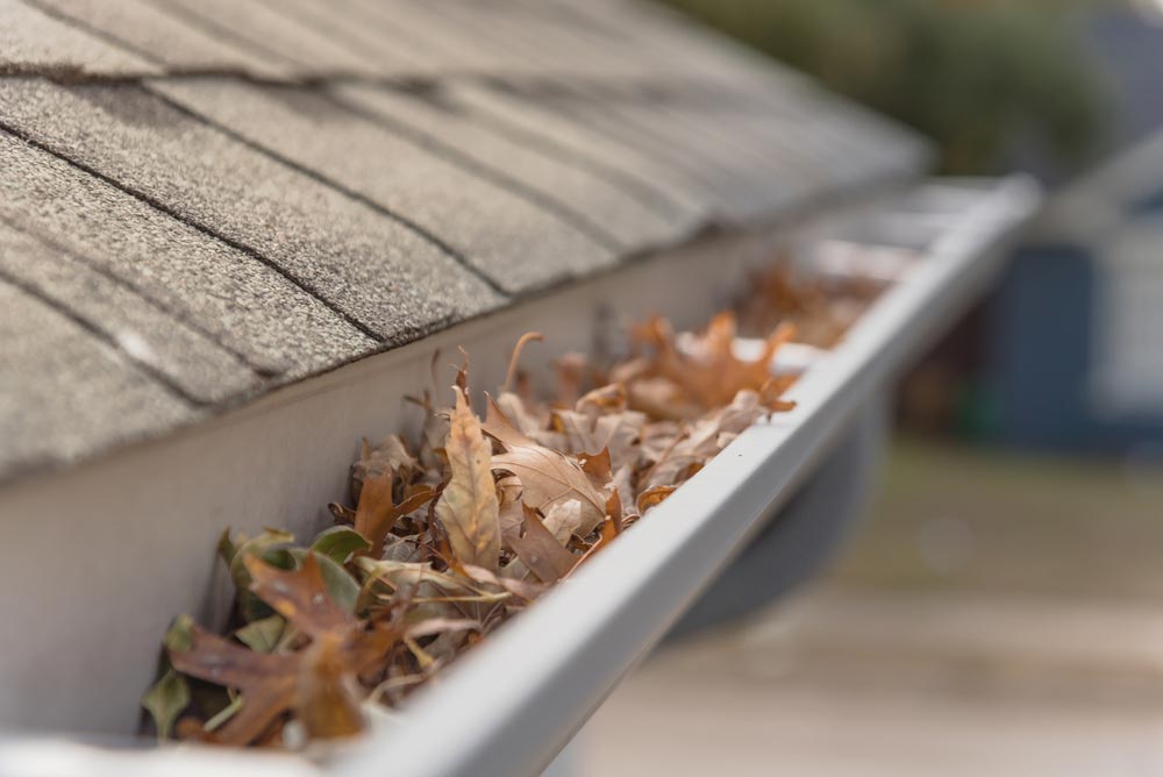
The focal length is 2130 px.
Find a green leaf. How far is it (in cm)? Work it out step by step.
Pixel: (243, 577)
Edge pixels: (243, 619), (265, 529)
Span in pixels = √((265 − 243)² + (619 − 529)²) = 93 px
True span ≈ 3.4 cm
Depth = focal length × true span ÷ span in pixels = 2130 × 3.4 ÷ 93 = 77.9 cm
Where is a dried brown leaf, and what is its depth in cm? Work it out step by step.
Pixel: (469, 493)
Edge pixels: (459, 391), (478, 565)
Span in pixels = √((478 − 459)² + (565 − 391)²) = 175 px
True span ≈ 6.7 cm
Depth = focal length × true span ÷ span in pixels = 2130 × 6.7 ÷ 175 = 81.5 cm
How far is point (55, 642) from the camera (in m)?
0.693
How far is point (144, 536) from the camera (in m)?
0.729
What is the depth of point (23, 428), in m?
0.646
